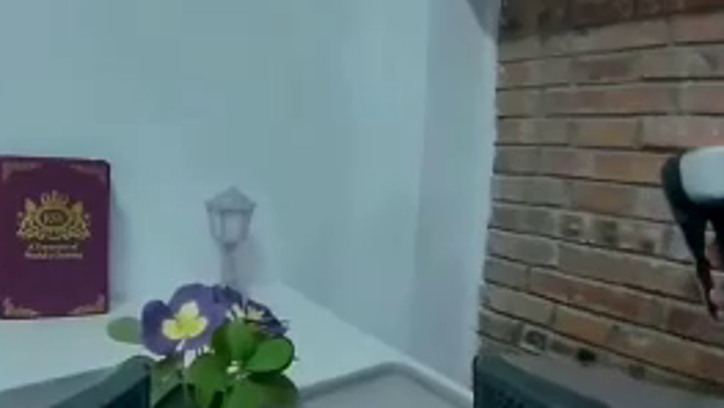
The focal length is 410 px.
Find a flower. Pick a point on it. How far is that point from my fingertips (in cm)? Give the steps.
Where the fingertips would meet: at (345, 356), depth ≈ 11.0 cm
Flower: at (177, 326), depth ≈ 22.2 cm
Ahead = object depth - fingertip depth = 22.2 - 11.0 = 11.2 cm
Right of the fingertips ≈ -8.7 cm
Down from the fingertips ≈ 3.9 cm
Total distance = sqrt(ahead^2 + right^2 + down^2) = sqrt(11.2^2 + (-8.7)^2 + 3.9^2) = 14.7 cm
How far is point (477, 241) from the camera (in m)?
0.839
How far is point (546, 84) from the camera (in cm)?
73.5
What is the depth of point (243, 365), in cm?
22.9
